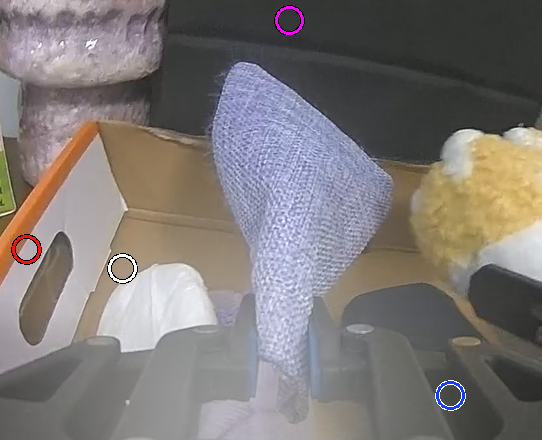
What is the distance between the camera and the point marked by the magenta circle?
26.8cm
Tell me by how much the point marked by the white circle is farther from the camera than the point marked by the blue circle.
19.6cm
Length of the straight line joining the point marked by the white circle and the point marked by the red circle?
8.9cm
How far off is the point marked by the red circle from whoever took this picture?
19.8cm
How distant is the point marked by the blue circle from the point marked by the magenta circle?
23.7cm
